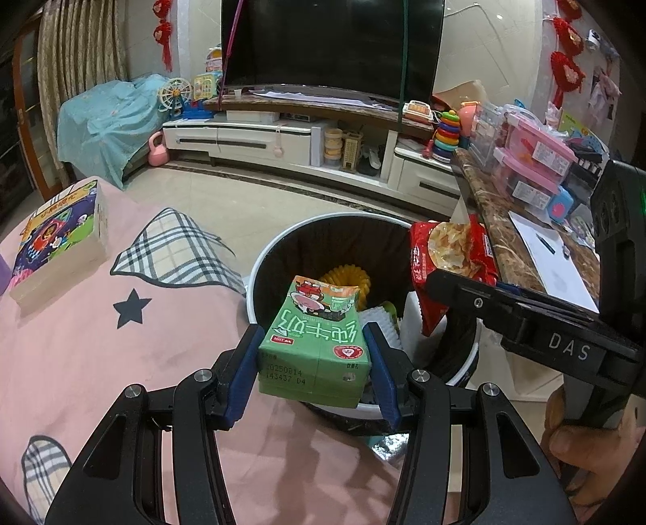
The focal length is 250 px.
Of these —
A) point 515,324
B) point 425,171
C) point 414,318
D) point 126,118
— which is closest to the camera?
point 515,324

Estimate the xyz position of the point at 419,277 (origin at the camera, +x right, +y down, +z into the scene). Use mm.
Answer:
(66, 7, 143)

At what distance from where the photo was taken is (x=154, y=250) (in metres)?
0.24

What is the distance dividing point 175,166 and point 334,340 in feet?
5.93

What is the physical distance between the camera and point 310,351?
0.10 meters

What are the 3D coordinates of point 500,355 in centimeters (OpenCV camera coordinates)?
(54.8, 25.9, 53.4)

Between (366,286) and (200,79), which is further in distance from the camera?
(200,79)

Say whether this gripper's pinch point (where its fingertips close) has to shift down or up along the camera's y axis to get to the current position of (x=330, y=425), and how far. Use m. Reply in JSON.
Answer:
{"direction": "down", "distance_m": 0.073}

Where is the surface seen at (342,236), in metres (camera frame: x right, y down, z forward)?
(0.034, -0.033, 0.268)

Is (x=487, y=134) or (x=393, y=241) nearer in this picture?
(x=393, y=241)

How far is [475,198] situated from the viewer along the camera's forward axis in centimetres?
45.8

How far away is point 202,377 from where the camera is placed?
0.241ft

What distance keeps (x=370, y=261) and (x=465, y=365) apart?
0.561ft

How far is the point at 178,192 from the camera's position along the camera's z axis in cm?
124.2

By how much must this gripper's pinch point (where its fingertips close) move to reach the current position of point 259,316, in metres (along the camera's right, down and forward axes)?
(-0.038, 0.002, 0.051)

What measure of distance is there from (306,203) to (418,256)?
106.1cm

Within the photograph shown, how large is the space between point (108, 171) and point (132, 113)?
43.1 cm

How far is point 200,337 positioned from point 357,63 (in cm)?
126.5

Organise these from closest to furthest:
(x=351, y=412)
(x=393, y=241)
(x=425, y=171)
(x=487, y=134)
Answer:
(x=351, y=412)
(x=393, y=241)
(x=487, y=134)
(x=425, y=171)

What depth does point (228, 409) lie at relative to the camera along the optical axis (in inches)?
2.59

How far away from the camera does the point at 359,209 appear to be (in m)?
1.14

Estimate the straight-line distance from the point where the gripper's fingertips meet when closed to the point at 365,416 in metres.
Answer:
0.07

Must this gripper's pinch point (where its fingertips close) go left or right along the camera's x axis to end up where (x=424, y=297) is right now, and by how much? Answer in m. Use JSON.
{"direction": "right", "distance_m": 0.070}

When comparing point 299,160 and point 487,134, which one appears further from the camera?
point 299,160

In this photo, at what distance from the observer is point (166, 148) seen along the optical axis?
142.9 centimetres

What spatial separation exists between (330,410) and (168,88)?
193.3cm

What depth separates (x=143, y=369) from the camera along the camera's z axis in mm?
157
